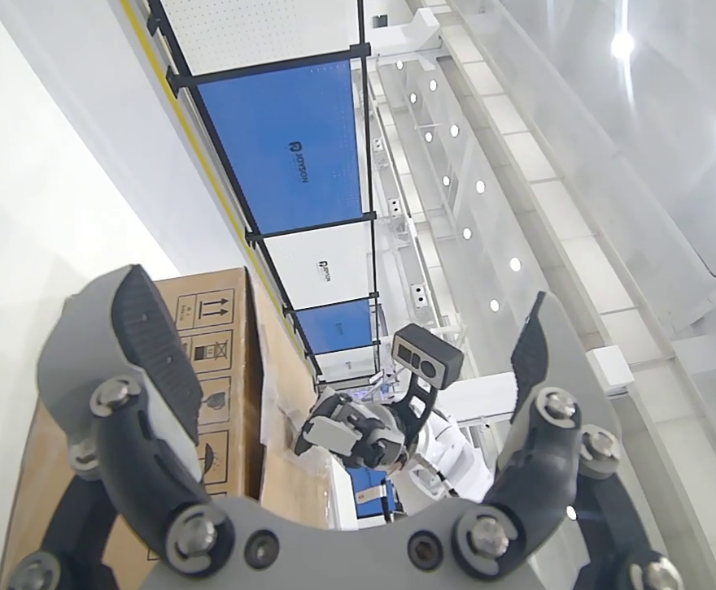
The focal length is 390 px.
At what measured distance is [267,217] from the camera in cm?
333.9

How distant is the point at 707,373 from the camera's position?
5.03m

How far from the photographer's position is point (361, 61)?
7.512ft

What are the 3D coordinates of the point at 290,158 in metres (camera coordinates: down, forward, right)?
(-1.024, 2.851, -0.499)

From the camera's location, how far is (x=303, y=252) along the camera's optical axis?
3854 millimetres

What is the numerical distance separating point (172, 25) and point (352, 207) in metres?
1.88

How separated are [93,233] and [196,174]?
233.9 centimetres

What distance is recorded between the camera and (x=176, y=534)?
0.200ft

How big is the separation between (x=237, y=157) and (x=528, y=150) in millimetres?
6513

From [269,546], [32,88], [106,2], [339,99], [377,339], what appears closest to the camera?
[269,546]

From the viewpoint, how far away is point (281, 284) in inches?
168.05

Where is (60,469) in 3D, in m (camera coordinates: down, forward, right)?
(0.116, 0.246, -0.196)

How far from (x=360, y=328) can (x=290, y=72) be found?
3788 mm

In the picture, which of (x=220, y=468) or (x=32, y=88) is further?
(x=32, y=88)

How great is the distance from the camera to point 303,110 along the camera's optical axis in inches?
98.92

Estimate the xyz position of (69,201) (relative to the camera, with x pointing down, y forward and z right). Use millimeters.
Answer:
(-89, 347, -274)

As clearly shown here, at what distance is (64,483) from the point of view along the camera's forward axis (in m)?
0.24

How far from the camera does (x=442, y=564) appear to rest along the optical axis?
0.06 m

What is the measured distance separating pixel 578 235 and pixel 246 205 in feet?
19.49

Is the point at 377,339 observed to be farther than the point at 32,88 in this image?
Yes

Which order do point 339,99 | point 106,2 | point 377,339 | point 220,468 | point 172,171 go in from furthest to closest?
point 377,339
point 339,99
point 172,171
point 106,2
point 220,468

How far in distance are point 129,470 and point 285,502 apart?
27.1 cm

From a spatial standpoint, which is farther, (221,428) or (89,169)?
(89,169)
